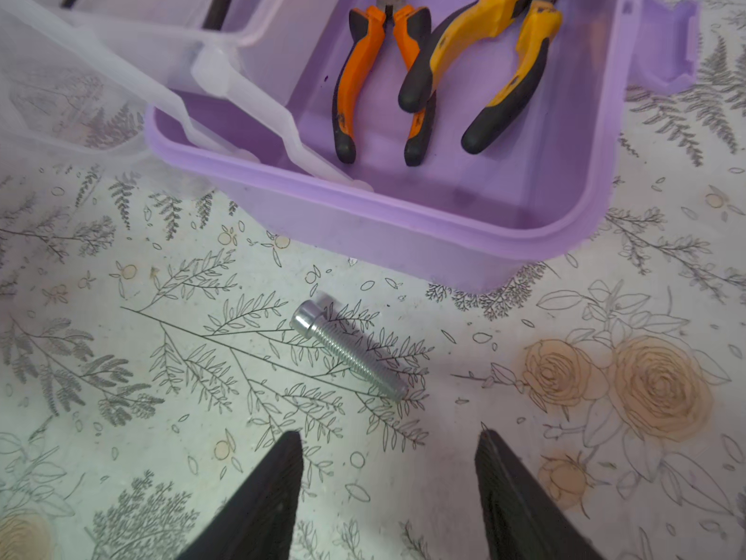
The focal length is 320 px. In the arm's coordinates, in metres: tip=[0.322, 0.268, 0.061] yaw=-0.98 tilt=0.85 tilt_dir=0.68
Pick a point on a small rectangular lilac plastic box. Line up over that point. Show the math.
Small rectangular lilac plastic box: pixel (458, 218)
Where the gripper would land: (396, 436)
Gap right in the picture ≈ 0.023 m
Gap up in the picture ≈ 0.057 m
Picture right, in the arm's axes = (cos(yaw), sin(yaw)) = (cos(-0.98), sin(-0.98)) = (0.557, -0.830)
Picture up, in the arm's axes = (-sin(yaw), cos(yaw)) = (0.830, 0.557)
Move = gap right × picture right + gap up × picture up = 0.023 × (0.557, -0.830) + 0.057 × (0.830, 0.557) = (0.060, 0.013) m
Target = tip + move = (0.322, 0.268) + (0.060, 0.013) = (0.382, 0.281) m
Distance to move = √(0.060² + 0.013²) = 0.061 m
Lined up before the move (within 0.02 m)? 0.061 ≥ 0.02, so no
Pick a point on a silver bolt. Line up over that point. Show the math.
Silver bolt: pixel (310, 322)
Where the gripper would land: (396, 436)
Gap right in the picture ≈ -0.037 m
Gap up in the picture ≈ 0.045 m
Picture right, in the arm's axes = (cos(yaw), sin(yaw)) = (cos(-0.98), sin(-0.98)) = (0.557, -0.830)
Picture up, in the arm's axes = (-sin(yaw), cos(yaw)) = (0.830, 0.557)
Move = gap right × picture right + gap up × picture up = -0.037 × (0.557, -0.830) + 0.045 × (0.830, 0.557) = (0.017, 0.056) m
Target = tip + move = (0.322, 0.268) + (0.017, 0.056) = (0.339, 0.324) m
Distance to move = √(0.017² + 0.056²) = 0.059 m
Lined up before the move (within 0.02 m)? 0.059 ≥ 0.02, so no
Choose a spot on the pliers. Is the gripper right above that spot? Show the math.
Pliers: pixel (411, 20)
Where the gripper would land: (396, 436)
Gap right in the picture ≈ 0.013 m
Gap up in the picture ≈ 0.201 m
Picture right, in the arm's axes = (cos(yaw), sin(yaw)) = (cos(-0.98), sin(-0.98)) = (0.557, -0.830)
Picture up, in the arm's axes = (-sin(yaw), cos(yaw)) = (0.830, 0.557)
Move = gap right × picture right + gap up × picture up = 0.013 × (0.557, -0.830) + 0.201 × (0.830, 0.557) = (0.174, 0.101) m
Target = tip + move = (0.322, 0.268) + (0.174, 0.101) = (0.496, 0.369) m
Distance to move = √(0.174² + 0.101²) = 0.201 m
Lined up (within 0.02 m)? 0.201 ≥ 0.02, so no
